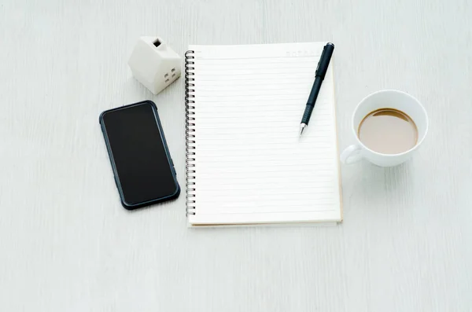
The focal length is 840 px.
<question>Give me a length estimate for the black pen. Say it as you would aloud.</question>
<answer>Five inches.</answer>
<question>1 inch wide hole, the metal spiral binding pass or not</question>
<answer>Yes.</answer>
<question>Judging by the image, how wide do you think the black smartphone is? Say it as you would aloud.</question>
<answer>Three inches.</answer>
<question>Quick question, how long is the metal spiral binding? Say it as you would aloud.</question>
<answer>Nine inches.</answer>
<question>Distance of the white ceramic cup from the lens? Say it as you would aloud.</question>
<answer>Forty-three inches.</answer>
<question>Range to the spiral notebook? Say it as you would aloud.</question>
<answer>Forty-four inches.</answer>
